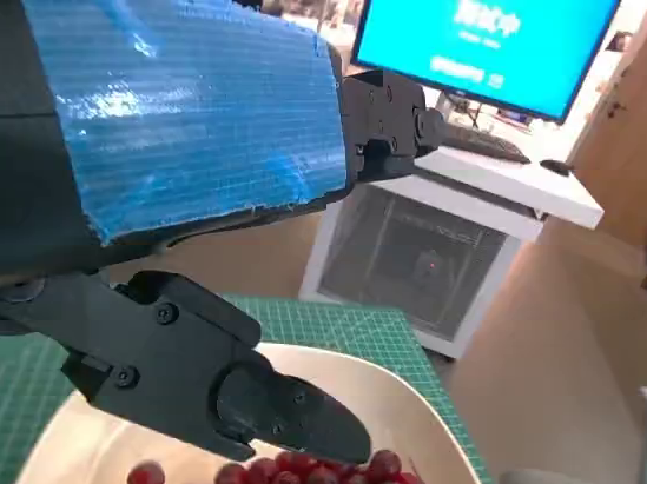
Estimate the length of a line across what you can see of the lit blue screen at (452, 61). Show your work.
Actual span ~ 57.3 cm
Opposite edges: (355, 61), (593, 61)
Span in the image = 593 - 355 = 238 px
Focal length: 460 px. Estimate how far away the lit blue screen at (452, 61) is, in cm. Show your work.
Depth = focal length * actual span / span in the image = 460 * 57.3 / 238 = 110.7 cm
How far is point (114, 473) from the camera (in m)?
0.249
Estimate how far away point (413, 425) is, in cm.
30.9
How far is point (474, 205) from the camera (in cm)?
113.8
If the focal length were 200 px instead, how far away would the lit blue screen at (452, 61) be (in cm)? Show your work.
Depth = focal length * actual span / span in the image = 200 * 57.3 / 238 = 48.2 cm
